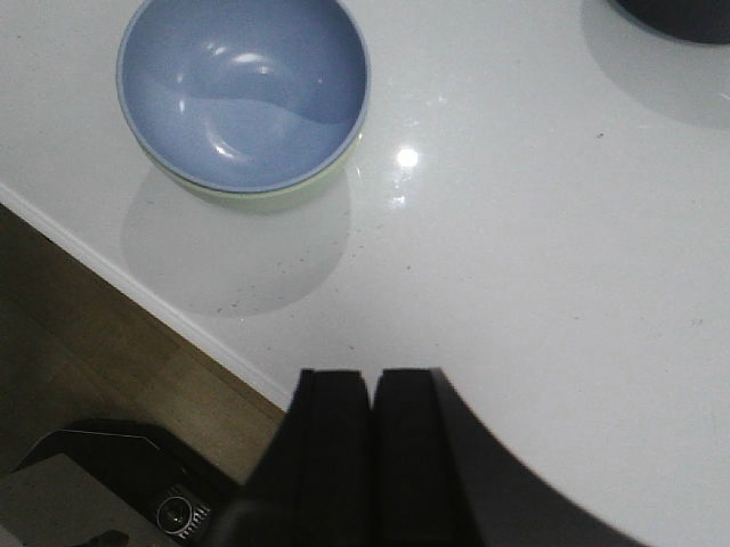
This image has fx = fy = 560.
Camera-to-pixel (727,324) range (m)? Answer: 0.344 m.
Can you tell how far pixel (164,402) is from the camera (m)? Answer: 1.018 m.
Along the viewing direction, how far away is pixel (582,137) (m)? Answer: 0.391 m.
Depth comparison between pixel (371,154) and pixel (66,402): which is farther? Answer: Pixel (66,402).
